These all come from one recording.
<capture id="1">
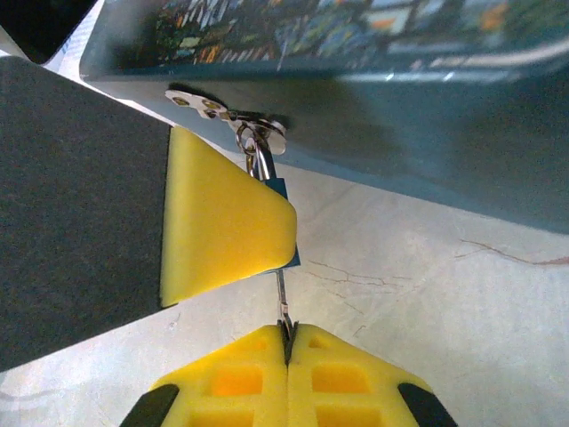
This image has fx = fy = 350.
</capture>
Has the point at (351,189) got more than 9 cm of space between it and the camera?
Yes.
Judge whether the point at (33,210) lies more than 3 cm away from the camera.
Yes.
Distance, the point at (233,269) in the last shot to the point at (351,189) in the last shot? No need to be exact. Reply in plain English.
Roughly 7 cm in a straight line.
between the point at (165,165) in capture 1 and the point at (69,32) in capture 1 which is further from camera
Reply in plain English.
The point at (69,32) in capture 1.
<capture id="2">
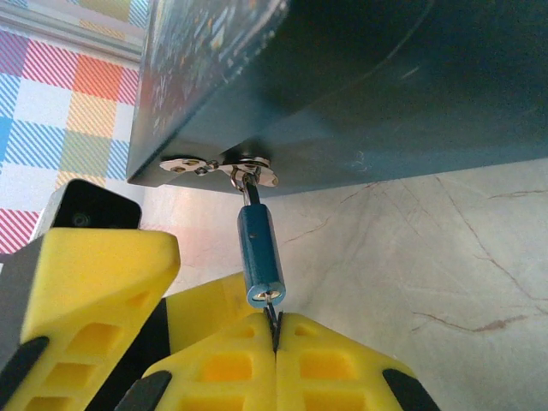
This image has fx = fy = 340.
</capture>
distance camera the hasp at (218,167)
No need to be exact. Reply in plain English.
The hasp at (218,167) sits about 11 cm away.
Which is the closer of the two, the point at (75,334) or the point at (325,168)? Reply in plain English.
The point at (75,334) is nearer.
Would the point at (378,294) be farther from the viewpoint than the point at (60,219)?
No.
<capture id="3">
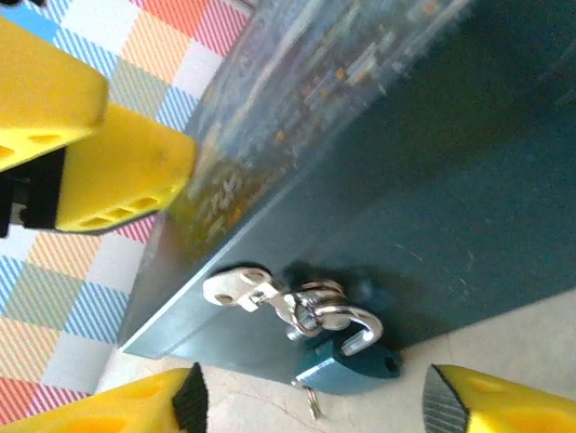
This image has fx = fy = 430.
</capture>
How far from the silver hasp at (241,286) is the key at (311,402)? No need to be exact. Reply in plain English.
roughly 8 cm
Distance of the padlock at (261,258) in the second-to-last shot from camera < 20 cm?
Yes.
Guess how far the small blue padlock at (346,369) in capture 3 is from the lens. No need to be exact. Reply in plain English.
12 cm or so.
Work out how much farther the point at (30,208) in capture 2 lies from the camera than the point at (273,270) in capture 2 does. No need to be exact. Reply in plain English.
Something like 54 cm.
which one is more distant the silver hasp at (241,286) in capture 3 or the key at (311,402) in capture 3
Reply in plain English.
The key lies farther out.
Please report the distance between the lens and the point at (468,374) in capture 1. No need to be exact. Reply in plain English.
Somewhere near 9 cm.
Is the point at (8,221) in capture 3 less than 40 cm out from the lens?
Yes.
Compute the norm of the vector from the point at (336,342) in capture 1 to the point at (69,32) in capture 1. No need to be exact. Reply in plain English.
I get 13 cm.
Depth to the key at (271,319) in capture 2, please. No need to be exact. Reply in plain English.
About 8 cm from the camera.
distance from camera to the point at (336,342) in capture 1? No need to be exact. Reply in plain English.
8 cm or so.
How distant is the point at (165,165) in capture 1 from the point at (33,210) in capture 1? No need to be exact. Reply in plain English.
Estimated: 2 cm.
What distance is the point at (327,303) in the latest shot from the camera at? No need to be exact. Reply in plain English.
About 11 cm from the camera.
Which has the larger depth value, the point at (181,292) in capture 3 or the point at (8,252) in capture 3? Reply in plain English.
The point at (8,252) in capture 3.
